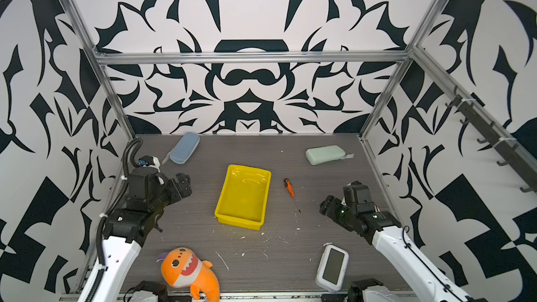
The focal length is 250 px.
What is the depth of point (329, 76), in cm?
104.4
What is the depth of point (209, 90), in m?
1.096
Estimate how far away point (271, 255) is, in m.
0.863
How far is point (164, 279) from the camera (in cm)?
75.2
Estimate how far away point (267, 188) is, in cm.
95.5
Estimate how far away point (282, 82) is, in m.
1.064
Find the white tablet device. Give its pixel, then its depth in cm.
(333, 262), 80.3 cm
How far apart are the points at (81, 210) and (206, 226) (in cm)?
45.7
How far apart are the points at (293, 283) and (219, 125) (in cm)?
77.7
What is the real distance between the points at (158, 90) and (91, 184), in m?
0.472
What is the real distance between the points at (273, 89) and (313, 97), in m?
0.190
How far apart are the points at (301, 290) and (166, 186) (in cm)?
54.6
